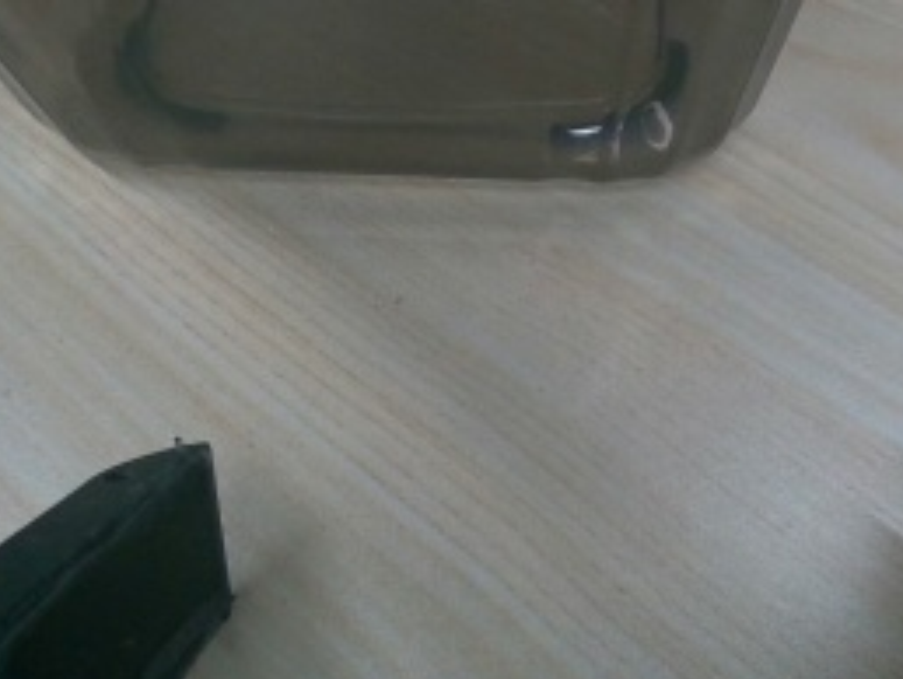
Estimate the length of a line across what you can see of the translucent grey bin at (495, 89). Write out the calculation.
Physical size ≈ 13.7 cm
Opposite edges: (19, 89), (761, 89)
Size in the image = 761 - 19 = 742 px
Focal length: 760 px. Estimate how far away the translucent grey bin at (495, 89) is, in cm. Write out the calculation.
Depth = focal length * physical size / size in the image = 760 * 13.7 / 742 = 14.0 cm
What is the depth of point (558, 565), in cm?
10.1
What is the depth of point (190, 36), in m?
0.14
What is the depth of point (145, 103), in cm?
13.6
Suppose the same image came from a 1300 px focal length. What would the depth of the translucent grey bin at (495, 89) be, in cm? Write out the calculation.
Depth = focal length * physical size / size in the image = 1300 * 13.7 / 742 = 24.0 cm
